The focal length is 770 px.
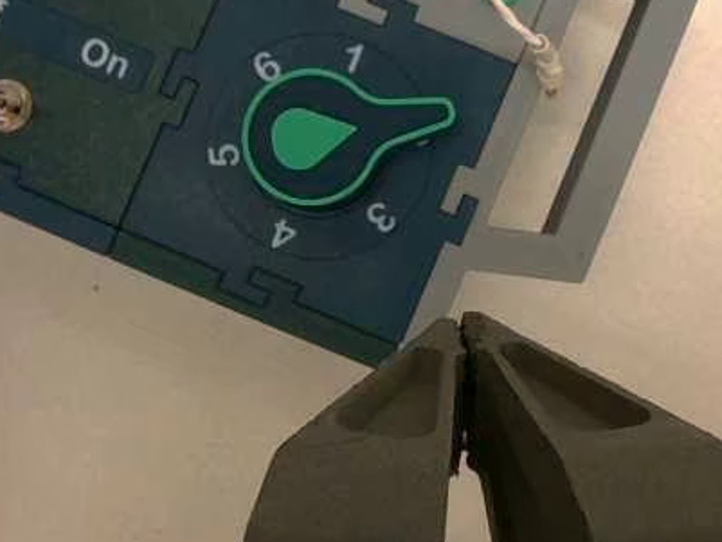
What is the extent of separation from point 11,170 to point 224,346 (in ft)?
0.397

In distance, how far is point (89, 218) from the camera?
25.3cm

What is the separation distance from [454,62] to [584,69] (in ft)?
0.347

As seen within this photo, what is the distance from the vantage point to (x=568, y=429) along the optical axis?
0.292ft

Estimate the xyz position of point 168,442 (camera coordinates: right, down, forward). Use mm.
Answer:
(-82, 73, 343)

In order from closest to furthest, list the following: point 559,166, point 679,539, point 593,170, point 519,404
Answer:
point 679,539 → point 519,404 → point 593,170 → point 559,166

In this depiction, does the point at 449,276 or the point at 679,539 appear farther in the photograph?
the point at 449,276

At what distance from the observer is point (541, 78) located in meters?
0.234

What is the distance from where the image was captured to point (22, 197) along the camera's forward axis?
0.836ft

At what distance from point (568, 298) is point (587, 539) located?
0.268 meters

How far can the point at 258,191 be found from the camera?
24.9cm

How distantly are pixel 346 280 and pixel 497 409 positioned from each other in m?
0.142

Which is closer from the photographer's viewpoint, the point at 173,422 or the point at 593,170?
the point at 593,170

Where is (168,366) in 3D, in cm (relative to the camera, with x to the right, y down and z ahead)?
(-8.3, 4.1, 34.2)

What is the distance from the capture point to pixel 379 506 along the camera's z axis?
7.5cm

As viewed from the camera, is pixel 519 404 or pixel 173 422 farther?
pixel 173 422

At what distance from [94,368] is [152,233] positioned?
117mm

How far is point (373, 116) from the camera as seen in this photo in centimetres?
22.6

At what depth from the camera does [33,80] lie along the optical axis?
25.2 cm

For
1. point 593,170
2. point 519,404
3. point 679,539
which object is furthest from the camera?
point 593,170

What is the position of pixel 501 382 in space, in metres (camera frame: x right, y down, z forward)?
(0.020, 0.016, 0.108)

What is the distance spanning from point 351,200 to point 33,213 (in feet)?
0.344

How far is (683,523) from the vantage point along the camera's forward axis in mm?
72
